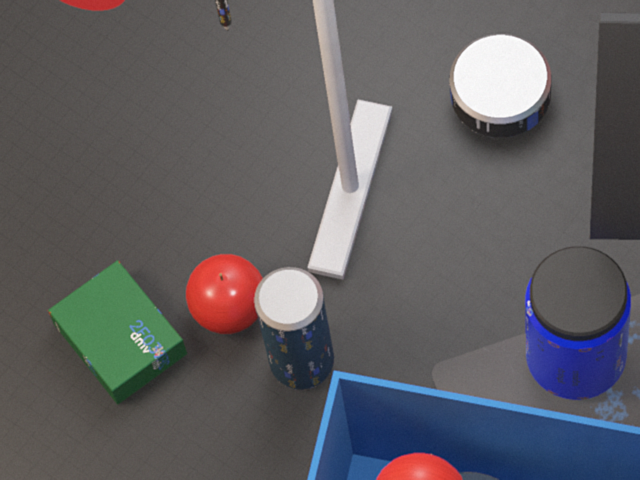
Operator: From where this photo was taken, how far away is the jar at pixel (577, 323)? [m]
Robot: 2.0 m
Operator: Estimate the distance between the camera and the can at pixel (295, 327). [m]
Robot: 2.0 m
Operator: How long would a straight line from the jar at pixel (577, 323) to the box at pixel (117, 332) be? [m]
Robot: 0.4 m
